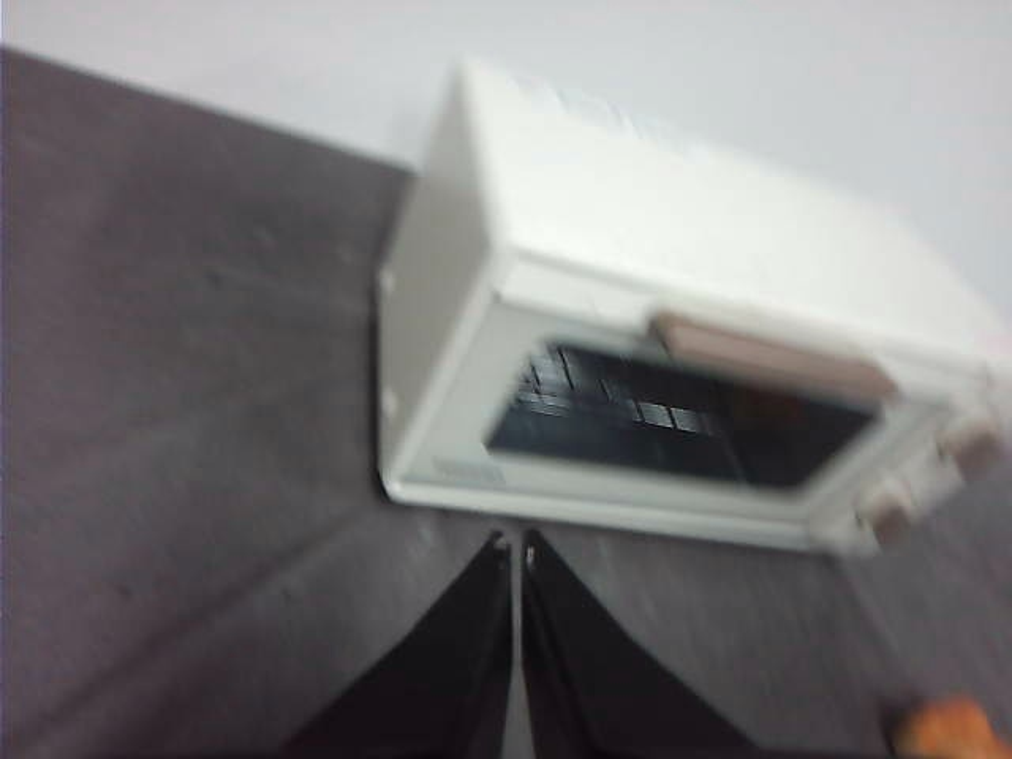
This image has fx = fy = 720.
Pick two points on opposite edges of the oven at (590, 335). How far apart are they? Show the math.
Physical size ≈ 38.7 cm
Endpoints: (383, 263), (966, 466)
Apparent size = sqrt((966 - 383)^2 + (466 - 263)^2) = 617 px
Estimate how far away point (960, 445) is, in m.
0.43
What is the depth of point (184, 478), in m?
0.38
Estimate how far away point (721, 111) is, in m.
0.73
